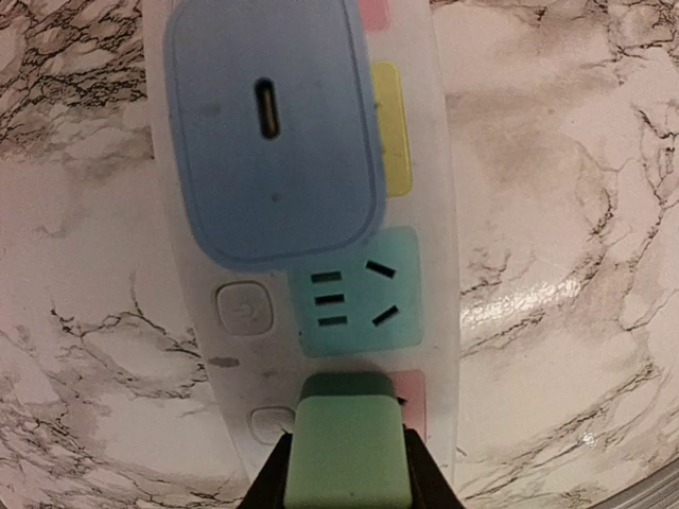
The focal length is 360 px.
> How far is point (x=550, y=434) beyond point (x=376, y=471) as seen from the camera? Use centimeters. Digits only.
8
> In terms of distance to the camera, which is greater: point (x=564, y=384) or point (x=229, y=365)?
point (x=564, y=384)
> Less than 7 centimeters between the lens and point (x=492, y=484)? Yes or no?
No.
